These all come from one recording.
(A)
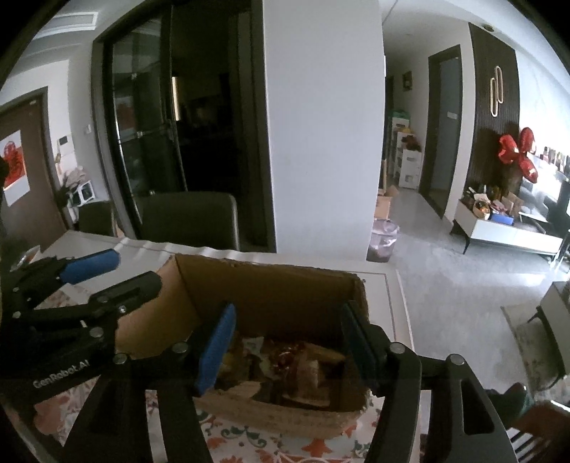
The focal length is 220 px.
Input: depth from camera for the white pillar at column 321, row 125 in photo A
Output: 3.2 feet
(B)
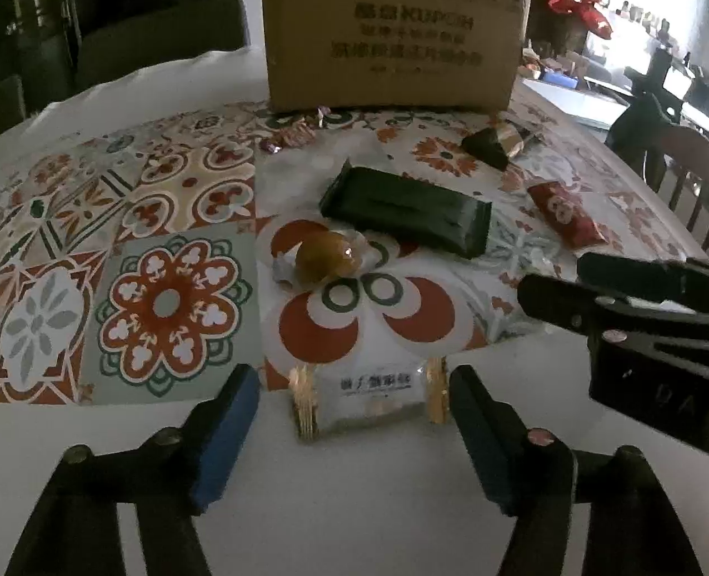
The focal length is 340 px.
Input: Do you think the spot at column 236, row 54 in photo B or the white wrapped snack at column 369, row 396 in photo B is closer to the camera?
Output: The white wrapped snack at column 369, row 396 in photo B
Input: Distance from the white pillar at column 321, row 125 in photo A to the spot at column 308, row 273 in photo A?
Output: 3.2 feet
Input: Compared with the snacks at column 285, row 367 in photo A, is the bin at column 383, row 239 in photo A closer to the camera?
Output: No
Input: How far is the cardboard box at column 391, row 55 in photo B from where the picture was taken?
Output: 0.7 feet
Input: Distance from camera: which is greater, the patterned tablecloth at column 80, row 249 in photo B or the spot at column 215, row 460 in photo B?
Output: The patterned tablecloth at column 80, row 249 in photo B
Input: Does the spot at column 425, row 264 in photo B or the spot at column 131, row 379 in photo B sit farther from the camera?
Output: The spot at column 425, row 264 in photo B
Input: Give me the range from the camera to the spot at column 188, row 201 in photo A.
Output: 1.9 feet
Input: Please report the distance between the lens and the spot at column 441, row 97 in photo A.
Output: 6.0 feet
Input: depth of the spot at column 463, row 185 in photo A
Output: 5.2 feet
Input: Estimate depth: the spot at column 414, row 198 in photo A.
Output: 8.5 feet
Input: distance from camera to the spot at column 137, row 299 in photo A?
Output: 0.3 feet
